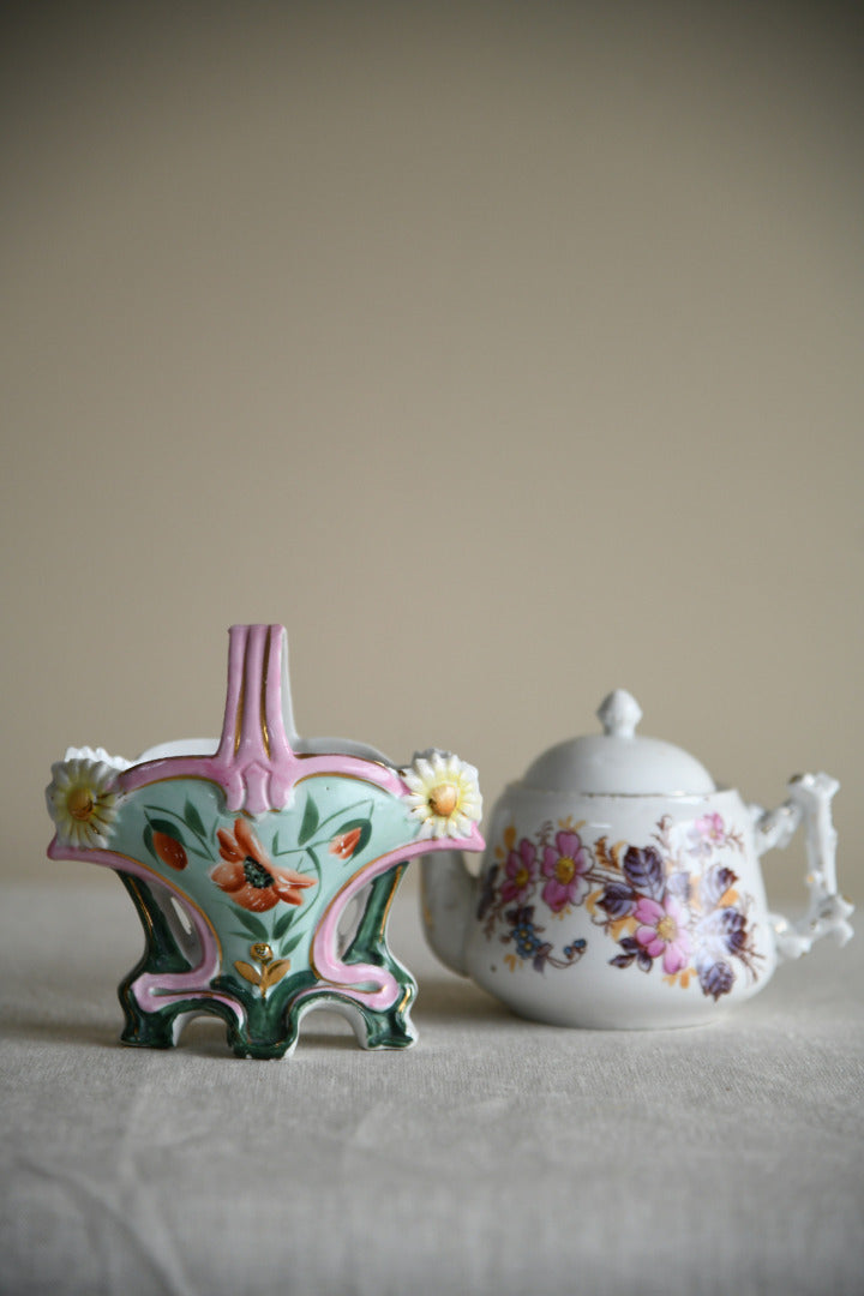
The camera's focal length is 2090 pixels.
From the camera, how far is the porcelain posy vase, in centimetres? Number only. 60.4
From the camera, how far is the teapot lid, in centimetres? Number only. 65.8
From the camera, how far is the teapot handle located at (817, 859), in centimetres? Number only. 68.5
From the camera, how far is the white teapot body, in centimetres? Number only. 63.9
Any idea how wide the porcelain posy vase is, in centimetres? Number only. 12.0
